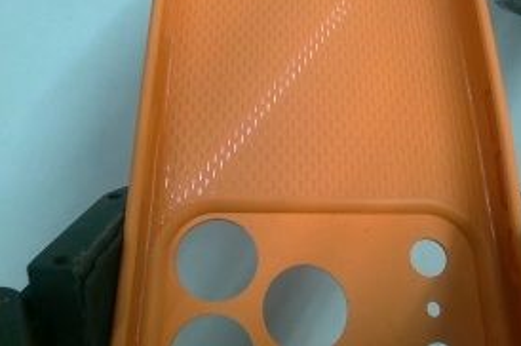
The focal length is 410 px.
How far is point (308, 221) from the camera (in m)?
0.079
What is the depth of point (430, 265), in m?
0.167
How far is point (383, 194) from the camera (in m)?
0.081
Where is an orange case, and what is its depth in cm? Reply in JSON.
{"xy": [324, 126], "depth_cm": 8.6}
